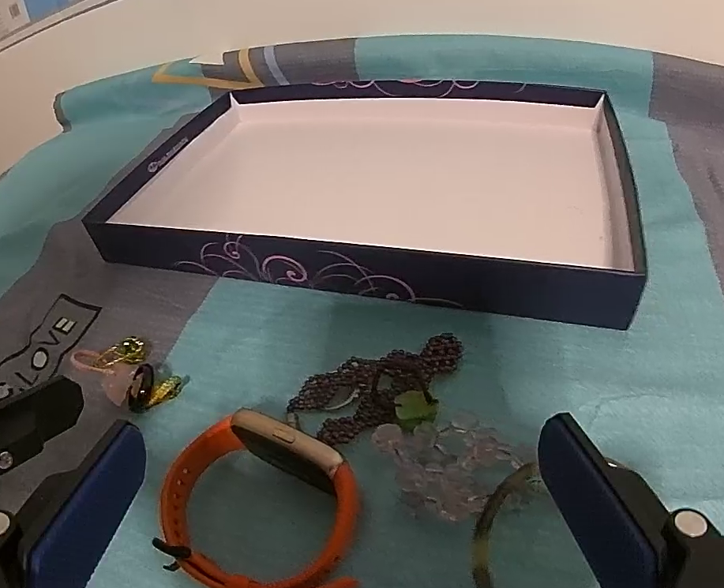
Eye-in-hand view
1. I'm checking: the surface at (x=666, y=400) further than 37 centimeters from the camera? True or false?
False.
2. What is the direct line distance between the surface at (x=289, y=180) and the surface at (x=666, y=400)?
Measured point to point, the surface at (x=289, y=180) and the surface at (x=666, y=400) are 24.6 centimeters apart.
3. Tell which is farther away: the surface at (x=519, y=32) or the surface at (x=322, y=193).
Of the surface at (x=519, y=32) and the surface at (x=322, y=193), the camera is farther from the surface at (x=519, y=32).
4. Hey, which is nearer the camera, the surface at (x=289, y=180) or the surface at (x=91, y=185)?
Between the surface at (x=289, y=180) and the surface at (x=91, y=185), the lens is nearest to the surface at (x=289, y=180).
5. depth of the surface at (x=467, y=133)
The photo places the surface at (x=467, y=133) at a depth of 31.0 centimeters.
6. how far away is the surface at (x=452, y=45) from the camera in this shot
The depth of the surface at (x=452, y=45) is 35.9 centimeters.
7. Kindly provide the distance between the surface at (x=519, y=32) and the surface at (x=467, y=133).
The 3D distance between the surface at (x=519, y=32) and the surface at (x=467, y=133) comes to 12.7 centimeters.
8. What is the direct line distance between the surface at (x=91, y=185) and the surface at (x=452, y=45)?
Taking depth into account, the surface at (x=91, y=185) and the surface at (x=452, y=45) are 32.6 centimeters apart.
